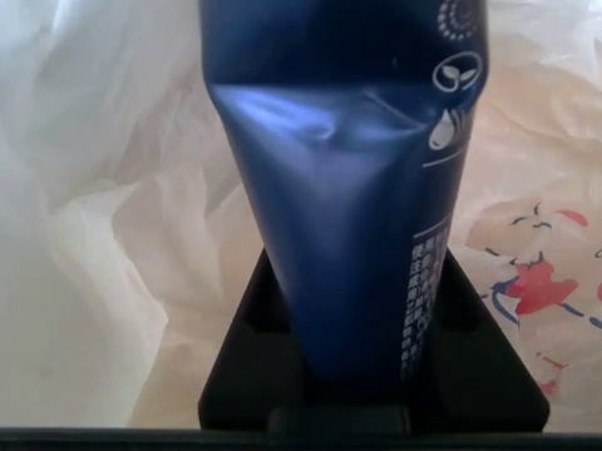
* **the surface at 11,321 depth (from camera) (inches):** 9
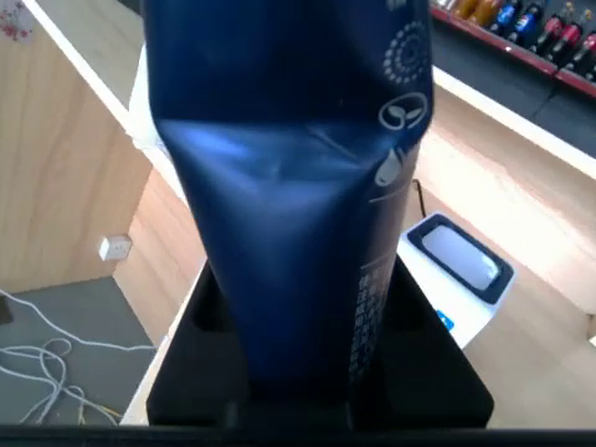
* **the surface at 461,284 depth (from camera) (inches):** 13
